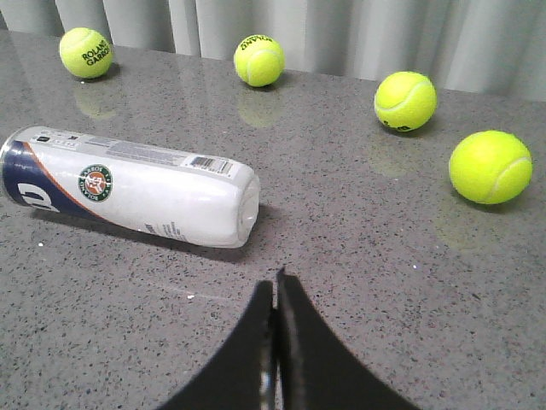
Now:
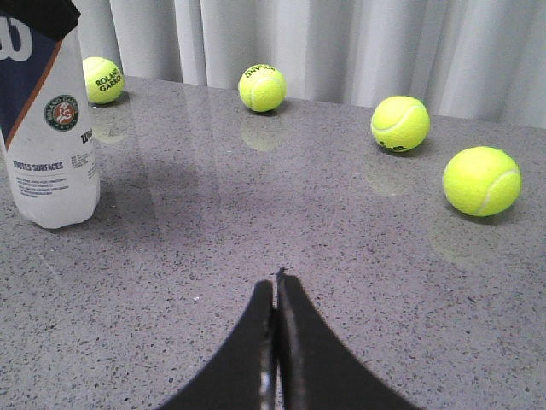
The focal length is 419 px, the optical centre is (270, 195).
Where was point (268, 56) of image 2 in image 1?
[265, 23]
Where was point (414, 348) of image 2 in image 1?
[416, 350]
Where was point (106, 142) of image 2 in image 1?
[95, 122]
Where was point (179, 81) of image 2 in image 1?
[172, 51]
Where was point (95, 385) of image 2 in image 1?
[88, 392]
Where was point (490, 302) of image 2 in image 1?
[495, 299]
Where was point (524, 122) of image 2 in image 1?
[534, 97]
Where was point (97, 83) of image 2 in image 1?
[84, 56]
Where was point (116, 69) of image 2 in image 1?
[103, 41]
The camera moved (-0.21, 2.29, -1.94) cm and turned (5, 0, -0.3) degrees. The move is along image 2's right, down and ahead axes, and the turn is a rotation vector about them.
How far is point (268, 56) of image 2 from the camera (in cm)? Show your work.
In image 1: (265, 23)
Lens distortion: small
With the camera's turn undone = (265, 23) rotated by (-5, 0, 0.3) degrees = (266, 64)
Shift in y = 64 - 56 = 8 px, too small to triangulate
Depth by eye ≈ 67.8 cm
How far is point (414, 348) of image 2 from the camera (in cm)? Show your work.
In image 1: (416, 350)
Lens distortion: small
With the camera's turn undone = (416, 350) rotated by (-5, 0, 0.3) degrees = (421, 394)
Shift in y = 394 - 348 = 46 px
Pixels from centre = 394 - 195 = 199 px
Depth = (focal length × move down - pixels from centre × move ahead) / shift = (419 × 2.29 - 199 × (-1.94)) / 46 = (959.51 - (-386.06)) / 46 = 1345.57 / 46 = 29.3 cm
